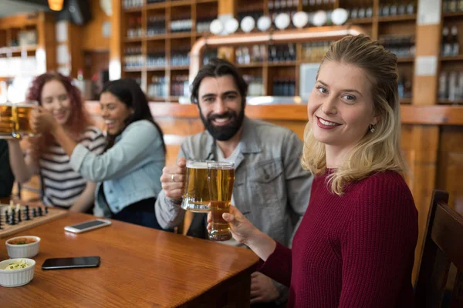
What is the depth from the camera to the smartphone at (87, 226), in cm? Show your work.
Edge pixels: (66, 231), (110, 220)
Actual size parallel to the image plane: about 15.3 cm
Size in pixels = sqrt((110 - 66)^2 + (231 - 220)^2) = 45 px
Focal length: about 390 px
Depth = focal length * actual size / size in pixels = 390 * 15.3 / 45 = 132.6 cm
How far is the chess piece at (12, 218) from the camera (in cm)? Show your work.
Edge pixels: (13, 210), (13, 225)
Actual size parallel to the image plane: about 5.0 cm
Size in pixels = 225 - 210 = 15 px
Depth = focal length * actual size / size in pixels = 390 * 5.0 / 15 = 130.0 cm
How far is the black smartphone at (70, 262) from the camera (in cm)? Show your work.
Edge pixels: (42, 264), (100, 261)
Actual size parallel to the image plane: about 14.8 cm
Size in pixels = sqrt((100 - 42)^2 + (264 - 261)^2) = 58 px
Depth = focal length * actual size / size in pixels = 390 * 14.8 / 58 = 99.5 cm
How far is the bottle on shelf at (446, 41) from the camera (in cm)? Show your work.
Edge pixels: (447, 26), (445, 55)
Actual size parallel to the image plane: about 37.3 cm
Size in pixels = sqrt((447 - 445)^2 + (55 - 26)^2) = 29 px
Depth = focal length * actual size / size in pixels = 390 * 37.3 / 29 = 501.6 cm
